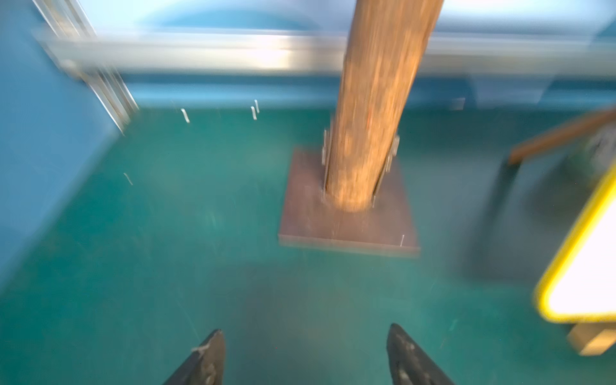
Tell me which of pixel <181, 129> and the tree trunk at <370, 116> is more distant from the lens.
Pixel <181, 129>
depth from camera for pixel <68, 89>
~30.5 cm
For this image, determine the depth of pixel <223, 123>.
~32.4 cm
the depth at pixel <98, 58>?
~29.3 cm
Tell me how far into the scene pixel <91, 165> sits, measured from the camera.
~27.1 cm
How much more distant than pixel <63, 215> is pixel <60, 103>?
~6.7 cm
